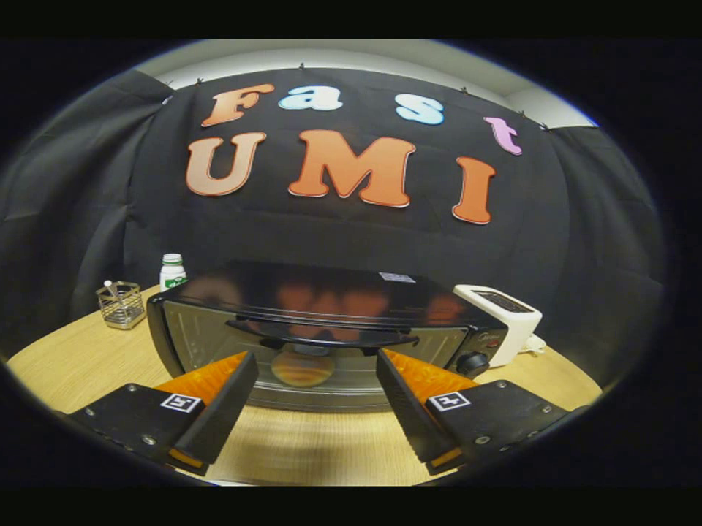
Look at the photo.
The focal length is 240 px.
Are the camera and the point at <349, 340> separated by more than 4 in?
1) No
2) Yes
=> 2)
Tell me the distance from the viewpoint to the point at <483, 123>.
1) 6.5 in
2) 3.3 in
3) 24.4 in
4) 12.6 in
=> 3)
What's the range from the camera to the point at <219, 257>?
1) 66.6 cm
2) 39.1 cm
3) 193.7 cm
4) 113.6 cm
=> 1)
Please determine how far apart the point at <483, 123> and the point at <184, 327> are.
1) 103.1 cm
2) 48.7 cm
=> 1)
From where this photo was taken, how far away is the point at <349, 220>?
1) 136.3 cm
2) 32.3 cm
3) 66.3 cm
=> 3)
